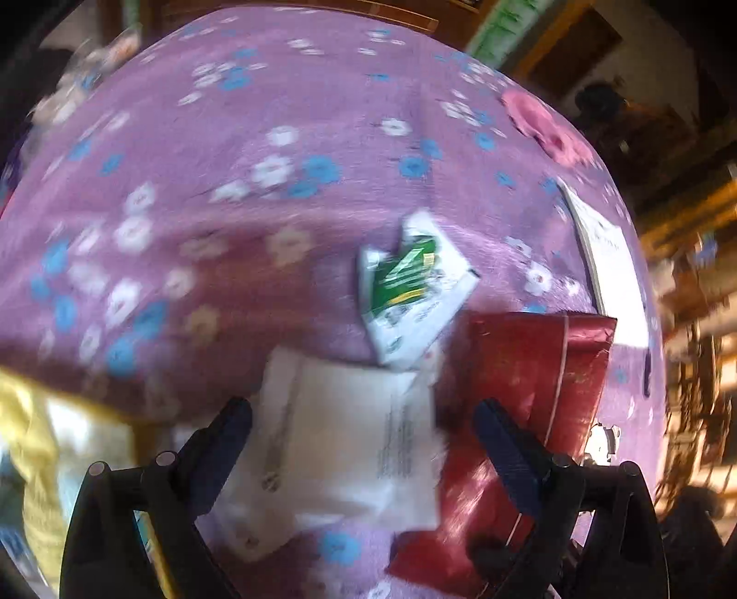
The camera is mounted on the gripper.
Distance of the point at (431, 206) from the lens? In centimeters, please.
Answer: ~17.3cm
Could you estimate how far the point at (219, 119) is from the camera? In centimeters, please.
Answer: ~15.0cm
Work out which of the point at (593, 397) and the point at (418, 171) is closer to the camera.
Answer: The point at (593, 397)
How much extra depth does the point at (465, 306) have over the point at (180, 360)? In centimeters, please.
Answer: ~4.4cm
How far does the point at (424, 318) lie from the point of view of this shot? In centimeters, please.
Answer: ~14.1cm
